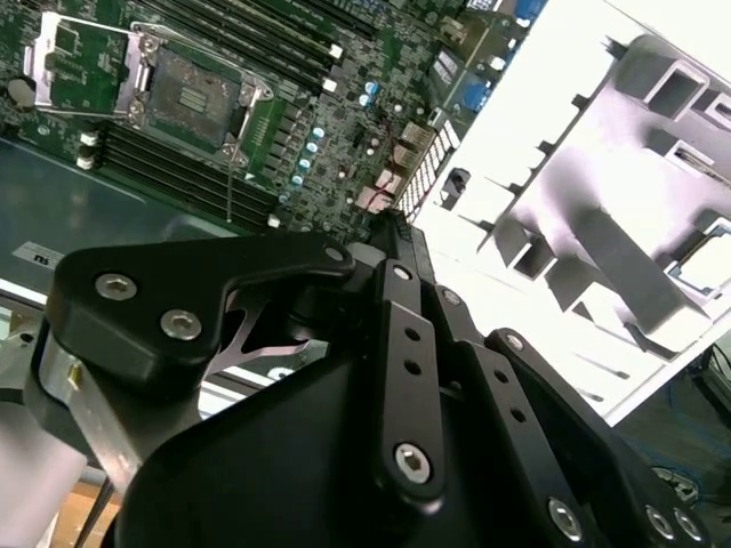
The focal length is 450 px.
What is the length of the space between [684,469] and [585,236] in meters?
2.043

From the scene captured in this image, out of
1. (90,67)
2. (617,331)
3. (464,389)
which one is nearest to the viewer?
(464,389)

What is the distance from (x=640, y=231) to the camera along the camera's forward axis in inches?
15.16

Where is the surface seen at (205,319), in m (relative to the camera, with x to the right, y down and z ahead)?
(-0.028, 0.009, 0.079)

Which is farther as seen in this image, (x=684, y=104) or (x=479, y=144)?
(x=684, y=104)

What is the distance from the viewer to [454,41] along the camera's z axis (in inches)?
9.69

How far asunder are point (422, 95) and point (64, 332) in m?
0.297

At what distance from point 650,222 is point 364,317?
36.7cm

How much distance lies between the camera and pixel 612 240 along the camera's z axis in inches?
13.76

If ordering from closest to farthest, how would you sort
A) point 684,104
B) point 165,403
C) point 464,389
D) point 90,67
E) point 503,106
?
point 165,403, point 464,389, point 503,106, point 684,104, point 90,67

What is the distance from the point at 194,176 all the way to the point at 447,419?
0.325m

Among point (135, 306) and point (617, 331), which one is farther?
point (617, 331)

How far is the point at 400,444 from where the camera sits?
67 millimetres

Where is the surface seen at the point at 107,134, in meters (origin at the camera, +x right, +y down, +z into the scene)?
(-0.194, -0.104, 0.340)

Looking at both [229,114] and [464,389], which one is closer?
[464,389]

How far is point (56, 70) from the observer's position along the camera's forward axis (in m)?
0.322

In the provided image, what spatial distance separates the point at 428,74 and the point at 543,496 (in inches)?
11.83

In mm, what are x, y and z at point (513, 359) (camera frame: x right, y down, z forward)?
(38, 22, 114)

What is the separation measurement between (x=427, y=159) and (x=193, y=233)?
20.1cm

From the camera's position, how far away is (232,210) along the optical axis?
0.372 metres

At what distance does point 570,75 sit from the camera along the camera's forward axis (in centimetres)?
32.9

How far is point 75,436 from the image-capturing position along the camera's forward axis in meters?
0.084

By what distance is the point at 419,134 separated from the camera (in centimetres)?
32.0
